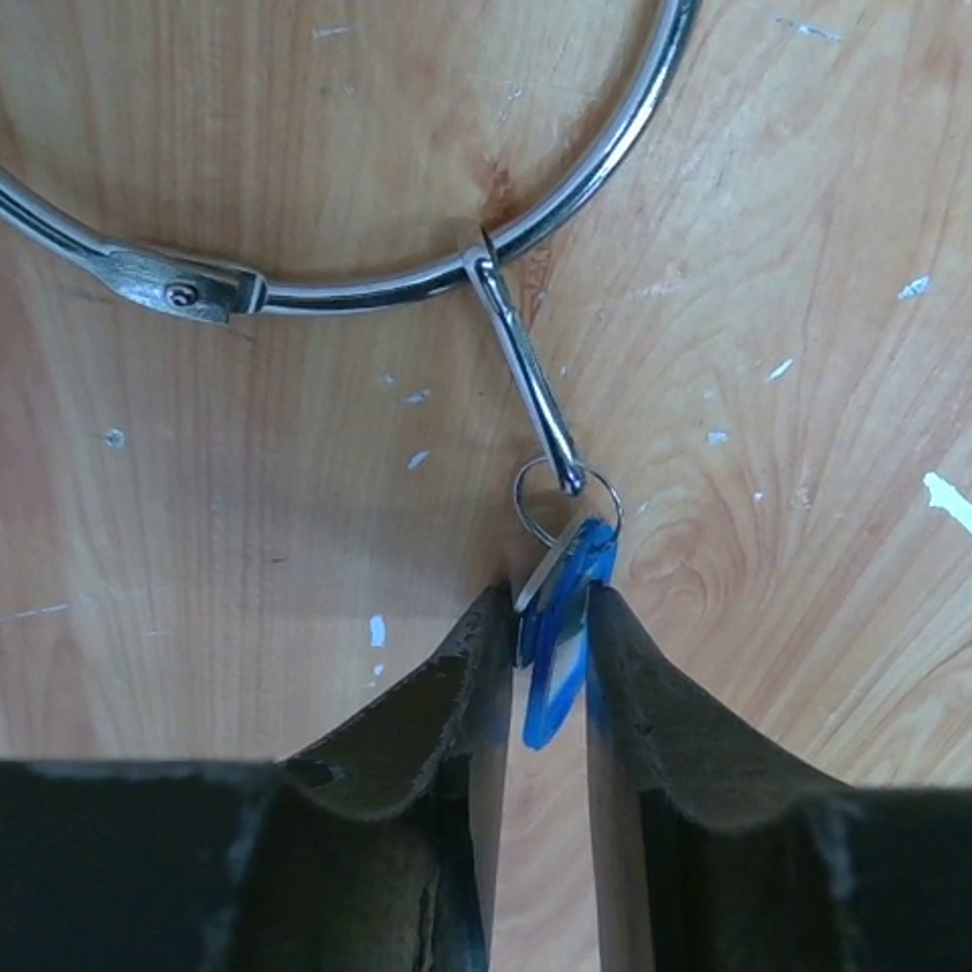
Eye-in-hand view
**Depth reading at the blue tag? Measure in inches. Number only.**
5.7

